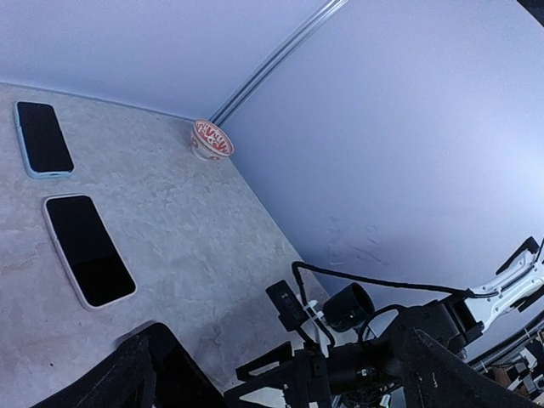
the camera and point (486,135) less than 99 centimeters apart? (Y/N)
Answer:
Y
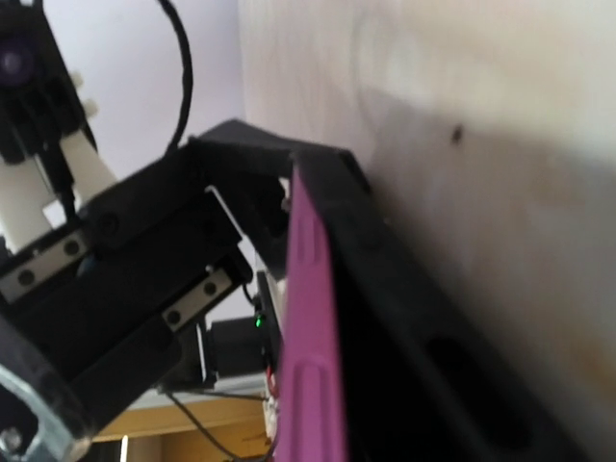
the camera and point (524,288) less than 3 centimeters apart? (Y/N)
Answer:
N
